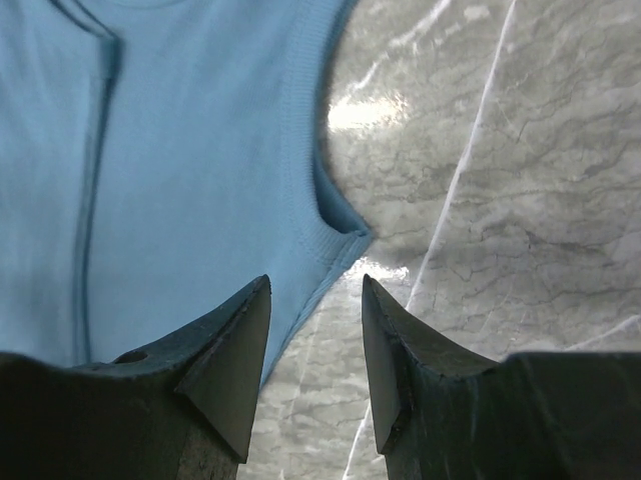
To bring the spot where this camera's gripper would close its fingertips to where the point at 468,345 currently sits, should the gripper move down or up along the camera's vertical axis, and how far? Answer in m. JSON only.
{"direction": "down", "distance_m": 0.032}

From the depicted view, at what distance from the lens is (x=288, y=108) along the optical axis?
0.608 feet

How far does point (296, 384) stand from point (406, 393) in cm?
17.6

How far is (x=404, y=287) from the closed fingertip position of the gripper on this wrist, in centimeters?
5.6

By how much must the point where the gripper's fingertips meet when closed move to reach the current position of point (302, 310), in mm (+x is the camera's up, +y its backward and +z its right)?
(-20, -62, -8)

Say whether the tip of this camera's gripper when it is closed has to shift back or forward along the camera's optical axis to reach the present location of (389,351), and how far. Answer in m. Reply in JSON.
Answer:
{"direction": "back", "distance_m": 0.069}

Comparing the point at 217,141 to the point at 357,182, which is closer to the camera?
the point at 357,182

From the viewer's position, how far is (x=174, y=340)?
8.7cm

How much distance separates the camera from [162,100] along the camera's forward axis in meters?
0.210

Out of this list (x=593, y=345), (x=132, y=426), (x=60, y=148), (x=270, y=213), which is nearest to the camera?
(x=132, y=426)

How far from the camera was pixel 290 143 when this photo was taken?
0.189m

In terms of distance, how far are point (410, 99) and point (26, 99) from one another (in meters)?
0.243

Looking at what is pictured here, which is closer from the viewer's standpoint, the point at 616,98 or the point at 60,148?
the point at 616,98

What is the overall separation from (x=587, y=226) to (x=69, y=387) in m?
0.171

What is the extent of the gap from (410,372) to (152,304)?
22.9cm

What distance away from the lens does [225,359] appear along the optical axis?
3.49 inches

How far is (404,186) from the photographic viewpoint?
175mm

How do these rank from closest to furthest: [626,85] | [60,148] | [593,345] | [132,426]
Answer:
1. [132,426]
2. [626,85]
3. [593,345]
4. [60,148]

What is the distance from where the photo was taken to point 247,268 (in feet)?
0.713

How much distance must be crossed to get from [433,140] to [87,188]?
212mm

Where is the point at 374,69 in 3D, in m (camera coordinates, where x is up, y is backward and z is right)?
(0.072, -0.167, 0.020)

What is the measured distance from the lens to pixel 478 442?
0.042 meters

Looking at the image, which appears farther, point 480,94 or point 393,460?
point 480,94

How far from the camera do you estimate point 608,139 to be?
143mm

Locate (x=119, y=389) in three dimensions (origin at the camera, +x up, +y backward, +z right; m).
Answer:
(-0.018, -0.046, -0.024)

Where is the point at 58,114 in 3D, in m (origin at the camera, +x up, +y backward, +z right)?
(0.076, -0.240, -0.166)

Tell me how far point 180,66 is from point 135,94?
0.034 meters
